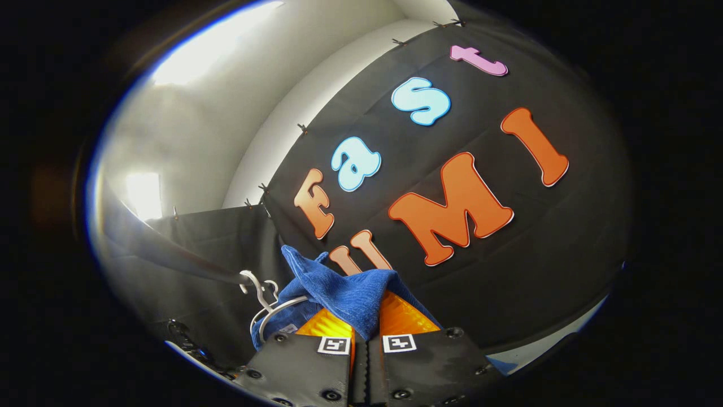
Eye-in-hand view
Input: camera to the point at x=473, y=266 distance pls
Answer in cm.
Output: About 55.2 cm
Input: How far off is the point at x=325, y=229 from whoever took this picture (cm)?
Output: About 84.9 cm
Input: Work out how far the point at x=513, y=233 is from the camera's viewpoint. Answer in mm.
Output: About 469 mm
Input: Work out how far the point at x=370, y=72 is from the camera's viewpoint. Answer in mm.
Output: About 707 mm
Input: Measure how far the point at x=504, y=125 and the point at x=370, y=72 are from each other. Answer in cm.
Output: About 72.1 cm
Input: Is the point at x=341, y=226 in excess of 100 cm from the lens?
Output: No
